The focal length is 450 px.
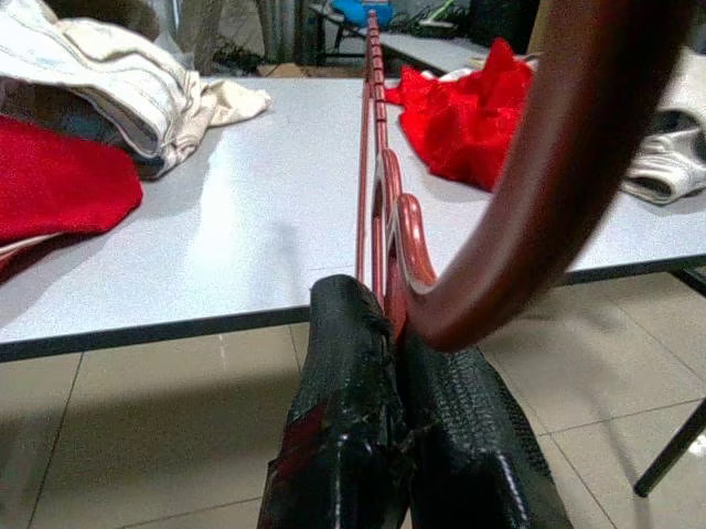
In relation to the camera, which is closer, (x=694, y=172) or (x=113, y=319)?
(x=113, y=319)

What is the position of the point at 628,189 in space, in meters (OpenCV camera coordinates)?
(0.329, -0.087, 0.531)

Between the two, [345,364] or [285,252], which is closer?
[345,364]

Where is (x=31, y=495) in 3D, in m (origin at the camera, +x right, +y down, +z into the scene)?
(-0.601, 0.438, 0.849)

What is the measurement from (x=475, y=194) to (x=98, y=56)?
1.342 ft

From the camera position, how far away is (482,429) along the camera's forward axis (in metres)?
0.059

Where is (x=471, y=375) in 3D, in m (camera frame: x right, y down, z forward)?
(0.017, 0.016, 0.065)

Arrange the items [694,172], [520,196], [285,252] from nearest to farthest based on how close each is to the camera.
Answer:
[520,196]
[285,252]
[694,172]

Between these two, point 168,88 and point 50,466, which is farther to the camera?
point 50,466

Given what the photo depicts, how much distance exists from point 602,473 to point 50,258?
1114mm

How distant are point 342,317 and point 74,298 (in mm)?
286

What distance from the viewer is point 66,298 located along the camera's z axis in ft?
0.968

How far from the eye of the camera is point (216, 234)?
1.235ft

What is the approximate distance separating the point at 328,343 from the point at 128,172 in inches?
15.92

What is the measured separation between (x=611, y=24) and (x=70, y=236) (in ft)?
1.296

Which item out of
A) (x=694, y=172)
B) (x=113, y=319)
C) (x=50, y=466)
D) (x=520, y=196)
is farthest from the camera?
(x=50, y=466)

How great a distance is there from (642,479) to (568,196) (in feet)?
3.809

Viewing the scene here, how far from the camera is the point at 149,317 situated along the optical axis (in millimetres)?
287

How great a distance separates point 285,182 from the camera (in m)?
0.471

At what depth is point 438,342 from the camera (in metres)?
0.063

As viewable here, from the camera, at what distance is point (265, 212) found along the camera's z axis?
41.5 centimetres

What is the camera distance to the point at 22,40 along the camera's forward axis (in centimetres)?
39.7

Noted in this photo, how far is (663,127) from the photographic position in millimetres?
559
